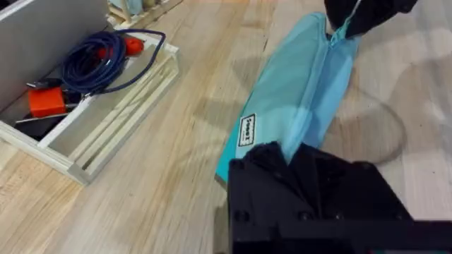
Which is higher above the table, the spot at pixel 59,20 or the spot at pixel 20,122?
Of the spot at pixel 59,20 and the spot at pixel 20,122, the spot at pixel 59,20 is higher.

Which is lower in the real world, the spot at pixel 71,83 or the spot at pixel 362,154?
The one that's lower is the spot at pixel 362,154.

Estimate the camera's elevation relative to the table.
The camera is 25.3 cm above the table.

